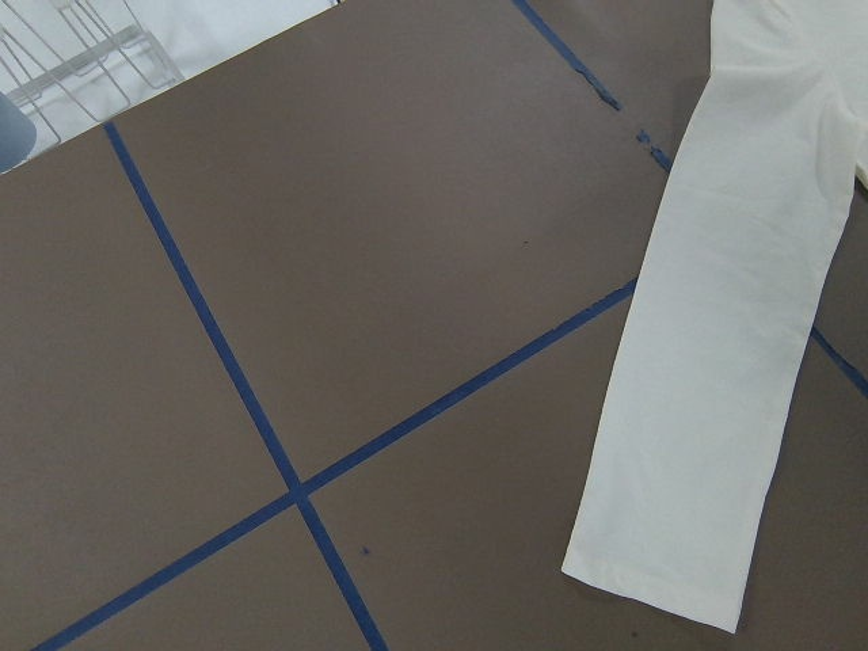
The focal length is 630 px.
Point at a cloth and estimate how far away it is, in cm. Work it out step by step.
Pixel: (757, 195)
Edges: (640, 272), (811, 320)
Apparent size = √((811 − 640)² + (320 − 272)²) = 178 px
Real size ≈ 13.5 cm
Depth = focal length × real size ÷ apparent size = 630 × 13.5 ÷ 178 = 47.8 cm
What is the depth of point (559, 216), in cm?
53.5
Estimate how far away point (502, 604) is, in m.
0.436
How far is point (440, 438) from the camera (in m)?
0.477
